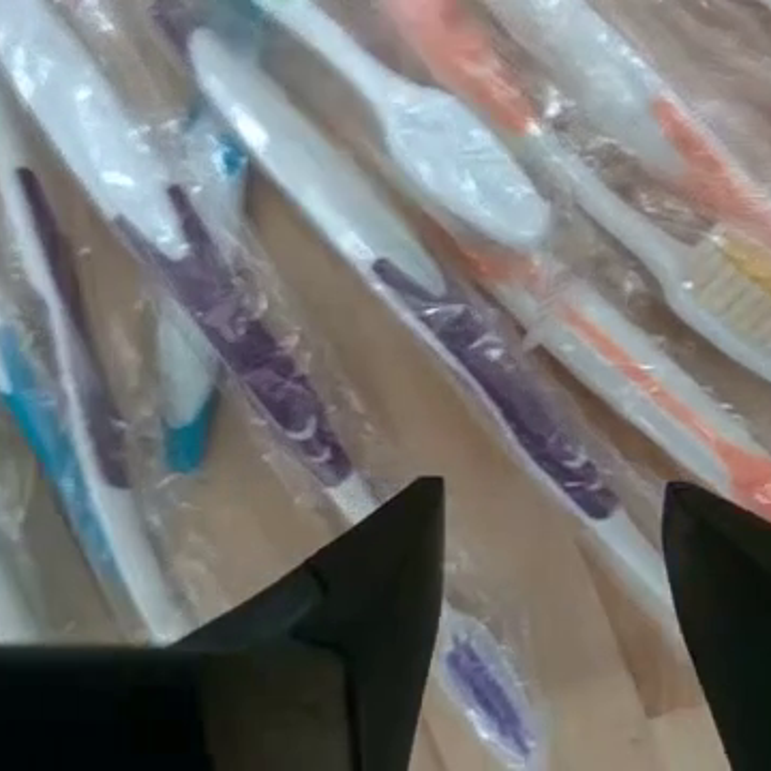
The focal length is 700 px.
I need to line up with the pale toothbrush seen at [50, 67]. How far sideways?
Left: 3.4 inches

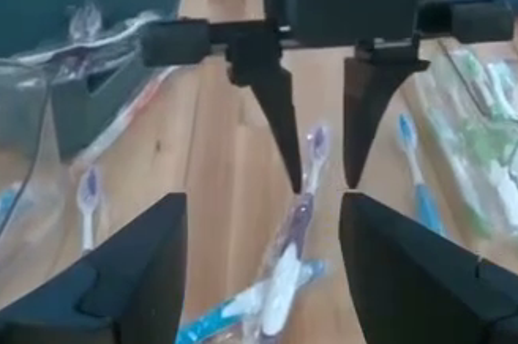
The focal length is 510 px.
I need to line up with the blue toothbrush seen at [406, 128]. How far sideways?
Right: 5.0 inches

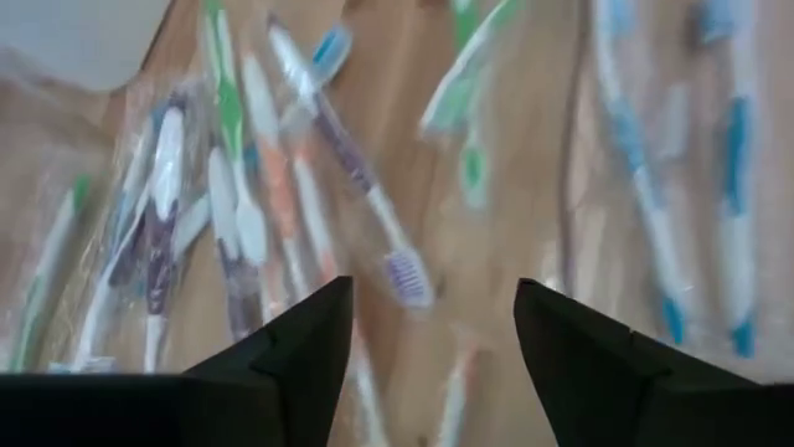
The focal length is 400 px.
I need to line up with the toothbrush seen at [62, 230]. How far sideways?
Left: 7.8 inches

